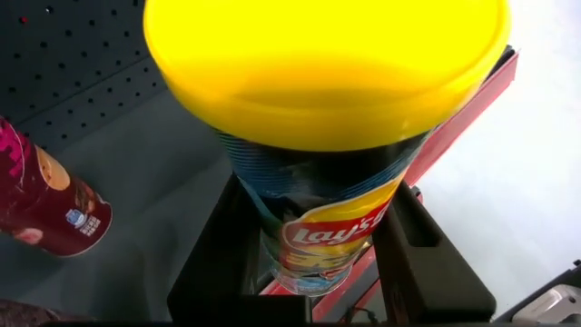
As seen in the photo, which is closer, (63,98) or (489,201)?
(63,98)

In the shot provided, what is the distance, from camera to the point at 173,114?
37.6 cm

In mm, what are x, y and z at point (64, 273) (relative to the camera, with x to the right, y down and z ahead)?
(-208, 96, 271)

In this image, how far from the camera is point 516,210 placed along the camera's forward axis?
1.269 meters

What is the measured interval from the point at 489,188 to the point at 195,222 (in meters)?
1.429

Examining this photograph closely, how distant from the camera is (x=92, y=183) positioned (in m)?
0.325

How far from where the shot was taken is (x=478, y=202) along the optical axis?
1294 mm

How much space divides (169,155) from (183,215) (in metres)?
0.083

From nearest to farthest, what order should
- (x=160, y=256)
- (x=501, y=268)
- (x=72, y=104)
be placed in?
(x=160, y=256) < (x=72, y=104) < (x=501, y=268)

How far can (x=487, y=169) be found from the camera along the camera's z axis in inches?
53.98

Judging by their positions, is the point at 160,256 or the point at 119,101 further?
the point at 119,101

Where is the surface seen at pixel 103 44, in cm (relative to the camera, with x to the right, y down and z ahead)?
(-20.8, -13.9, 32.4)

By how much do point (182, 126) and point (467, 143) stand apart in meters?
1.515

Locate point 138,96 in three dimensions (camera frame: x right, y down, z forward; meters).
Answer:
(-0.200, -0.096, 0.386)

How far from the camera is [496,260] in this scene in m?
1.151

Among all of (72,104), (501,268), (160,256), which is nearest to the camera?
(160,256)

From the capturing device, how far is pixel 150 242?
282 millimetres

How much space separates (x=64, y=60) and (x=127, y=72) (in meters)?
0.063

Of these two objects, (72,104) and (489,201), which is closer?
(72,104)

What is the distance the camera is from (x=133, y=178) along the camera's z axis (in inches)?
12.80

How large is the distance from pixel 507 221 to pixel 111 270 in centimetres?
145.7

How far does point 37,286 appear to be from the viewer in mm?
266

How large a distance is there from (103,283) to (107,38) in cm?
25.8
